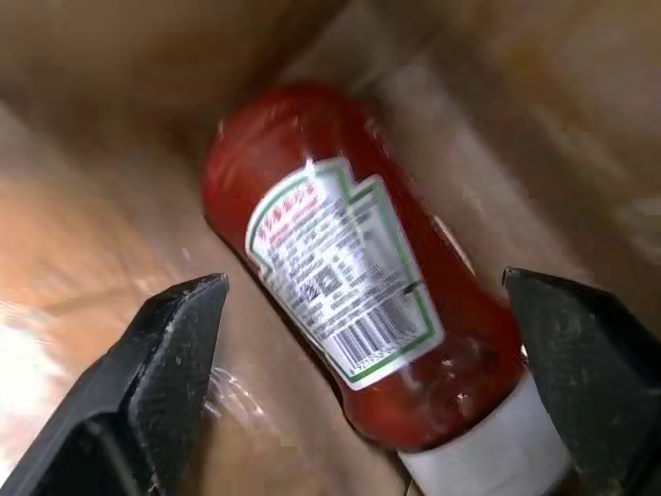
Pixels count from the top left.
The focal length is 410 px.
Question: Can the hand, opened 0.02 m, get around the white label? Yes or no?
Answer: no

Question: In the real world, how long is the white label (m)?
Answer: Estimated 0.06 m.

